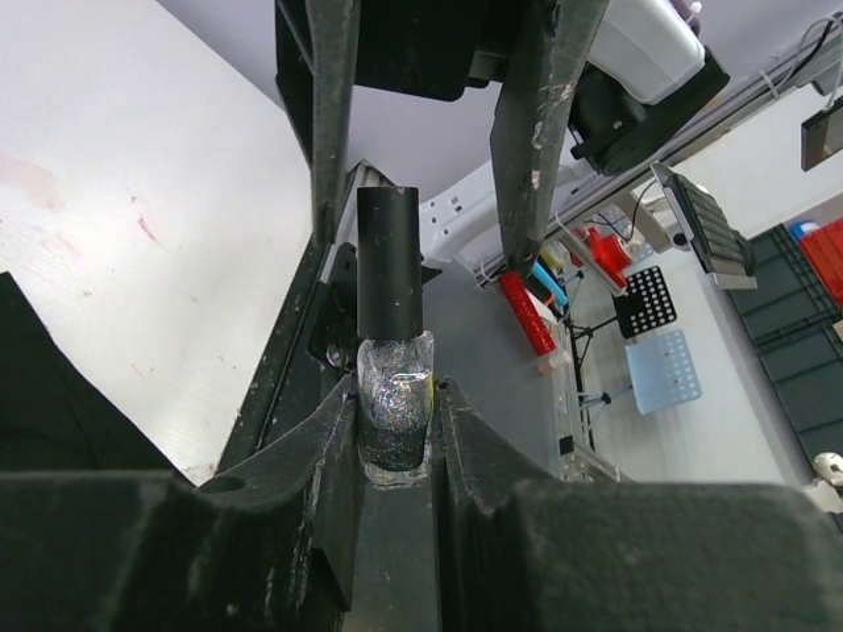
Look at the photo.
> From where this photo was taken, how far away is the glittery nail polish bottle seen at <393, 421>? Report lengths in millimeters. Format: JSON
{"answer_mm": 110}
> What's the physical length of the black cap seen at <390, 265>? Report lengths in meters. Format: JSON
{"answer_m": 0.035}
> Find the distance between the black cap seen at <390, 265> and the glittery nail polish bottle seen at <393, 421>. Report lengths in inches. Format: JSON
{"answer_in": 1.4}
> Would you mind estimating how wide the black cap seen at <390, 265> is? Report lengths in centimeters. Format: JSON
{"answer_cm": 1.5}
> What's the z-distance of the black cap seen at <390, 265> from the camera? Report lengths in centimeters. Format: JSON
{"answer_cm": 11.9}
